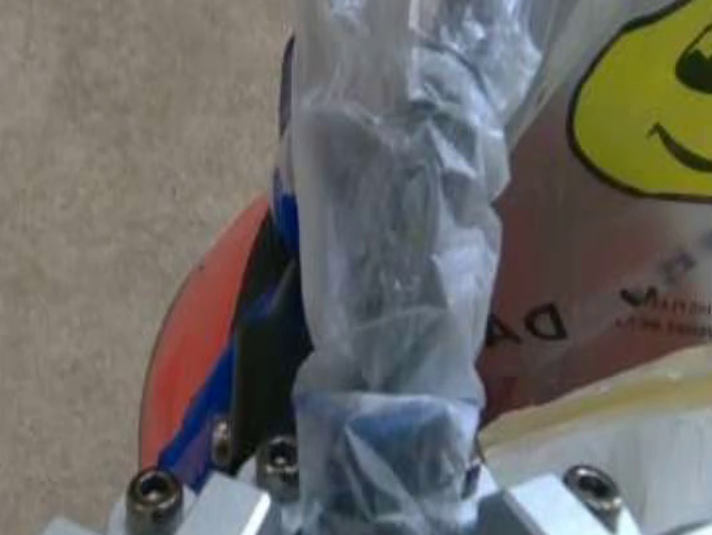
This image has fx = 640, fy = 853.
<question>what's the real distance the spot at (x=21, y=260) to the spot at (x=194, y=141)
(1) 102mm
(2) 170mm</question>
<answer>2</answer>
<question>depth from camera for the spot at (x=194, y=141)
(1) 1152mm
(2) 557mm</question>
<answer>2</answer>
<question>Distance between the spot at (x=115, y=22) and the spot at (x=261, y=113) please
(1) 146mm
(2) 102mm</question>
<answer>1</answer>
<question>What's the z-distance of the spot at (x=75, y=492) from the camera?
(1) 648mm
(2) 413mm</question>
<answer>2</answer>
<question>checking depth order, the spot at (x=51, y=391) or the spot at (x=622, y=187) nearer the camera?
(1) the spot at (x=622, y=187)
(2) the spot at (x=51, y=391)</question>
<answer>1</answer>
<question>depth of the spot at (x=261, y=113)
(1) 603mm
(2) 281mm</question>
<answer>1</answer>
